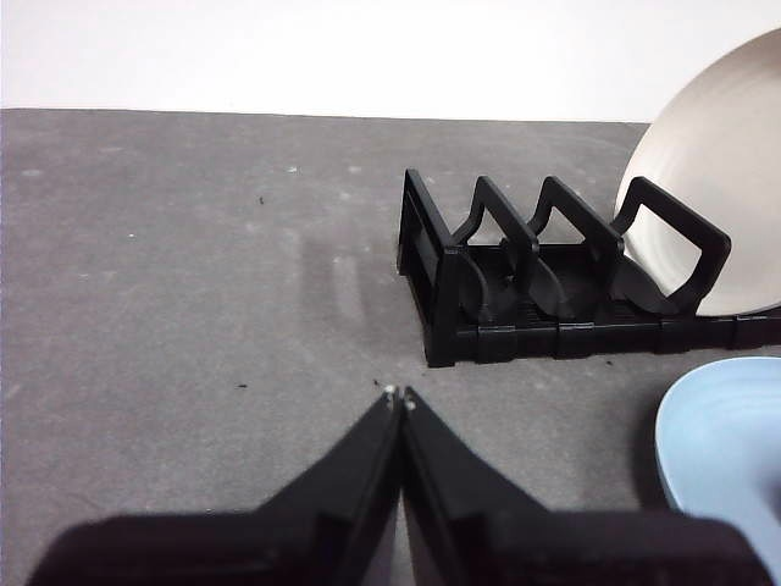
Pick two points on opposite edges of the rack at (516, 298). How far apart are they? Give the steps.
Real span ≈ 20.7 cm
Edges: (398, 267), (721, 267)
Span in the image = 721 − 398 = 323 px
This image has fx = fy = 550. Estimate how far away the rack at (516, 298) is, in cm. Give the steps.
Distance from the camera = focal length × real span ÷ span in the image = 550 × 20.7 ÷ 323 = 35.2 cm
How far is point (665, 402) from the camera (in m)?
0.28
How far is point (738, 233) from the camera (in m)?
0.37
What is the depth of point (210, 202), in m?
0.49
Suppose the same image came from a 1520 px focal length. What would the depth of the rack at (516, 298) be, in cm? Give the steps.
Distance from the camera = focal length × real span ÷ span in the image = 1520 × 20.7 ÷ 323 = 97.4 cm
